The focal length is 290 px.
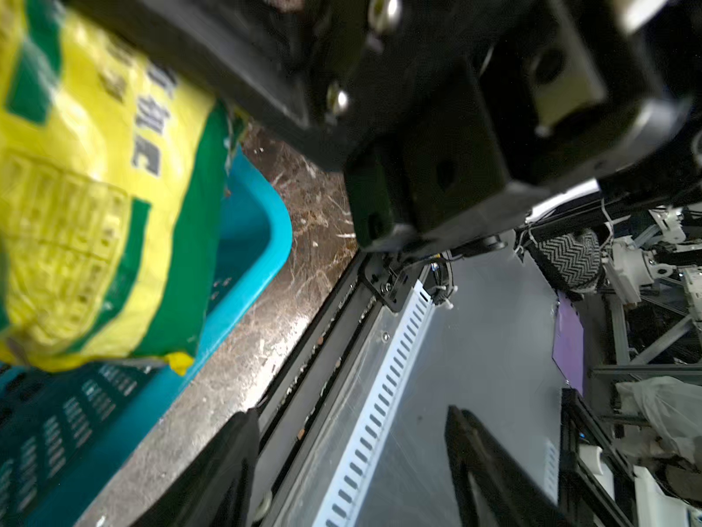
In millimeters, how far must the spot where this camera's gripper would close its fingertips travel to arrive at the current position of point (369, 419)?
239

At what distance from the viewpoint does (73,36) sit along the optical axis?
0.187 feet

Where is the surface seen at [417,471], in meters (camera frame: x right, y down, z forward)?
(0.074, 0.215, 0.331)

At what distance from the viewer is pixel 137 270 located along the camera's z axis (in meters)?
0.080

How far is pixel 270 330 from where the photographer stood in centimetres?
27.2

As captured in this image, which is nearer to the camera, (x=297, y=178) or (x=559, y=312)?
(x=297, y=178)

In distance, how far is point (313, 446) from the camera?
0.885 ft

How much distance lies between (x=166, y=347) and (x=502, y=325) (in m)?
0.541

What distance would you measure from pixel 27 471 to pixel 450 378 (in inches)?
15.43

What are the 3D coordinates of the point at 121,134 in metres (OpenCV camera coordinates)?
(-0.053, -0.028, 0.068)

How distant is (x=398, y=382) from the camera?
13.65 inches

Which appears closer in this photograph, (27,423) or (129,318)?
(129,318)

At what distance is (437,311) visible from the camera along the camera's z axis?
0.422m

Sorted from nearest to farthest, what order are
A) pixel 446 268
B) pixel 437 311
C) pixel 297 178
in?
pixel 297 178 → pixel 437 311 → pixel 446 268

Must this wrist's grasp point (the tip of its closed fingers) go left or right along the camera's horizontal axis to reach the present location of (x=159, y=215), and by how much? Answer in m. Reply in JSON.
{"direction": "left", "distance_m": 0.053}

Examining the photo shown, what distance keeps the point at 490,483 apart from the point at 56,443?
17.4 cm

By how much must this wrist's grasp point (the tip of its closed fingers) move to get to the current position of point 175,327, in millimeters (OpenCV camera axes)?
(-59, -28, 3)

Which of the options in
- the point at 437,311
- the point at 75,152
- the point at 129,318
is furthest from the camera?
the point at 437,311

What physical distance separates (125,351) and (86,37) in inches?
2.99

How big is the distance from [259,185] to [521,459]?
526 mm

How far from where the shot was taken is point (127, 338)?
0.285ft

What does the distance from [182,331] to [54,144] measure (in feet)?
0.207

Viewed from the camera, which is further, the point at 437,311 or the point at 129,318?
the point at 437,311

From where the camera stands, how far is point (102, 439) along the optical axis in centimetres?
11.7

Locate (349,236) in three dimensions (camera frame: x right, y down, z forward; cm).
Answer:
(-0.1, -3.1, 35.8)

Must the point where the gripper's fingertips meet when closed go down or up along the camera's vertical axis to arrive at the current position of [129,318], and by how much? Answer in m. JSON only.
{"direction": "up", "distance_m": 0.034}

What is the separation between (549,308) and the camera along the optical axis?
2.212 feet
